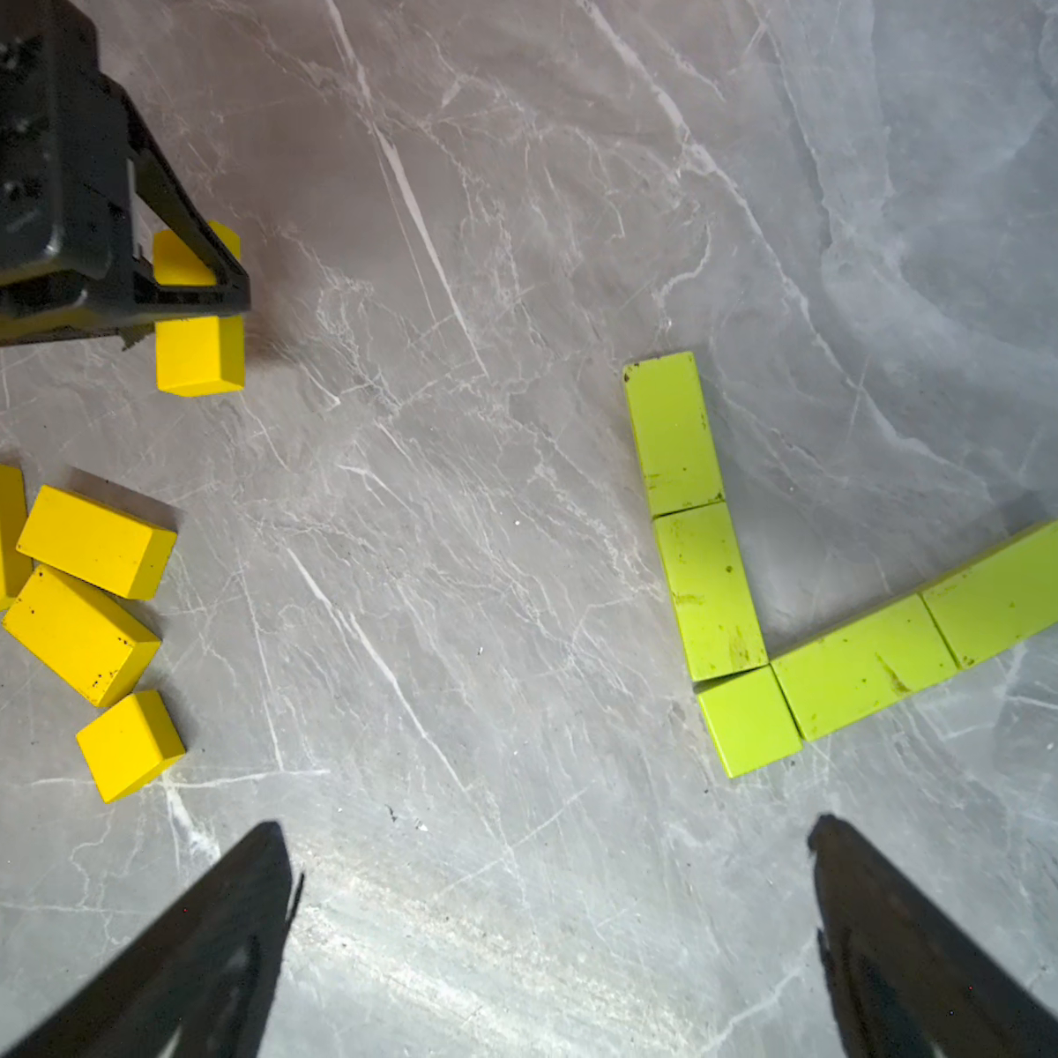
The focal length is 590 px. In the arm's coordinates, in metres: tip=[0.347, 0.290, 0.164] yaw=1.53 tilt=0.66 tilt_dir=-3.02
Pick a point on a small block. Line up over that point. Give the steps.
Small block: pixel (132, 743)
Going straight down, the gripper lands at: (598, 722)
Gap right in the picture ≈ -0.192 m
Gap up in the picture ≈ -0.011 m
Picture right, in the arm's axes = (cos(yaw), sin(yaw)) = (cos(1.53), sin(1.53)) = (0.041, 0.999)
Picture up, in the arm's axes = (-sin(yaw), cos(yaw)) = (-0.999, 0.041)
Move = gap right × picture right + gap up × picture up = -0.192 × (0.041, 0.999) + (-0.011) × (-0.999, 0.041) = (0.003, -0.192) m
Target = tip + move = (0.347, 0.290) + (0.003, -0.192) = (0.350, 0.098) m
Length of the move = √(0.003² + (-0.192)²) = 0.192 m
Lined up before the move (within 0.02 m)? 0.192 ≥ 0.02, so no
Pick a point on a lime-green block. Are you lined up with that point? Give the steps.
Lime-green block: pixel (661, 383)
Going straight down, the gripper lands at: (598, 722)
Gap right in the picture ≈ 0.028 m
Gap up in the picture ≈ 0.128 m
Picture right, in the arm's axes = (cos(yaw), sin(yaw)) = (cos(1.53), sin(1.53)) = (0.041, 0.999)
Picture up, in the arm's axes = (-sin(yaw), cos(yaw)) = (-0.999, 0.041)
Move = gap right × picture right + gap up × picture up = 0.028 × (0.041, 0.999) + 0.128 × (-0.999, 0.041) = (-0.127, 0.033) m
Target = tip + move = (0.347, 0.290) + (-0.127, 0.033) = (0.220, 0.323) m
Length of the move = √((-0.127)² + 0.033²) = 0.131 m
Lined up (within 0.02 m)? 0.131 ≥ 0.02, so no
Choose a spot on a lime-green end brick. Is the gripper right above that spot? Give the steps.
Lime-green end brick: pixel (1038, 578)
Going straight down, the gripper lands at: (598, 722)
Gap right in the picture ≈ 0.164 m
Gap up in the picture ≈ 0.054 m
Picture right, in the arm's axes = (cos(yaw), sin(yaw)) = (cos(1.53), sin(1.53)) = (0.041, 0.999)
Picture up, in the arm's axes = (-sin(yaw), cos(yaw)) = (-0.999, 0.041)
Move = gap right × picture right + gap up × picture up = 0.164 × (0.041, 0.999) + 0.054 × (-0.999, 0.041) = (-0.047, 0.166) m
Target = tip + move = (0.347, 0.290) + (-0.047, 0.166) = (0.300, 0.456) m
Length of the move = √((-0.047)² + 0.166²) = 0.173 m
Lined up (within 0.02 m)? 0.173 ≥ 0.02, so no
